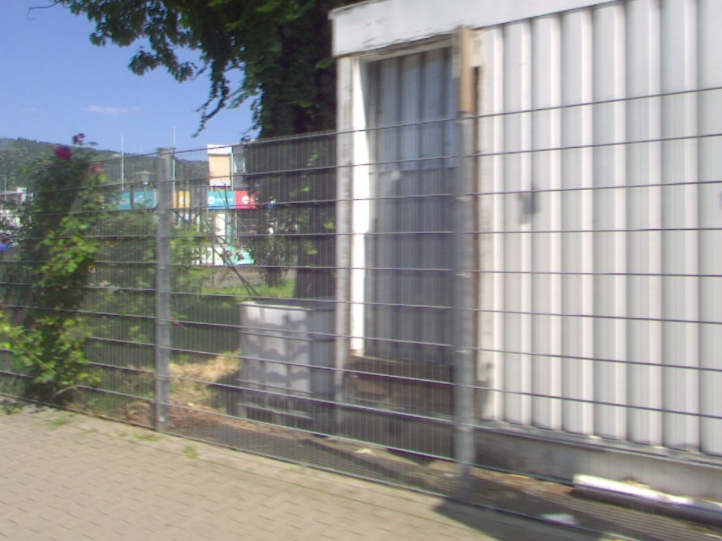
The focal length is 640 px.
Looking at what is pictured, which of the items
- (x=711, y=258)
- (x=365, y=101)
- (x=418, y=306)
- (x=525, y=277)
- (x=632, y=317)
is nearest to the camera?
(x=711, y=258)

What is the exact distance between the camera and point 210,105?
7466mm

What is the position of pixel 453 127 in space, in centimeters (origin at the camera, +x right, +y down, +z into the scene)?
(62, -90, 413)

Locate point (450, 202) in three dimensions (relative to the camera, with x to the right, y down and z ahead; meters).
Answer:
(0.59, -0.43, 4.17)

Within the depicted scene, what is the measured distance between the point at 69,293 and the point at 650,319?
4.75 meters

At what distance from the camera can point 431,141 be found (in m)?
4.25

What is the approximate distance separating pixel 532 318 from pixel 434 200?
992 millimetres

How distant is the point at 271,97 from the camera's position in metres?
7.00

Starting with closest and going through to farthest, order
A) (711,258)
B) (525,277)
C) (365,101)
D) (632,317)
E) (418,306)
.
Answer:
(711,258) → (632,317) → (525,277) → (418,306) → (365,101)

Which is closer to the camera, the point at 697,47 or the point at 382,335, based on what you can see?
the point at 697,47

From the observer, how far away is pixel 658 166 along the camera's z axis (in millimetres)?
3276

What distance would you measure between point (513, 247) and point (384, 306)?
0.84m

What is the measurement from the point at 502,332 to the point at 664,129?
1452 mm

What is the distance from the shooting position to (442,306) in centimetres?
408

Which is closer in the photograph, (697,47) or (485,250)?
(697,47)

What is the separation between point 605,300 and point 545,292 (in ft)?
1.13

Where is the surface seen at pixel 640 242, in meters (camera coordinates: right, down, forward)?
(1.52, -0.14, 3.39)

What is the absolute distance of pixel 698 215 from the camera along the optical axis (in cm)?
327

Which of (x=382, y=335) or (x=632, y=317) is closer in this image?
(x=632, y=317)

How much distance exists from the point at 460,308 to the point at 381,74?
1.78 m

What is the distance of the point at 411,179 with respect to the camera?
4.32 metres

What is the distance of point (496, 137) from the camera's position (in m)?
3.74

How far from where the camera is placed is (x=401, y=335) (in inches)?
177
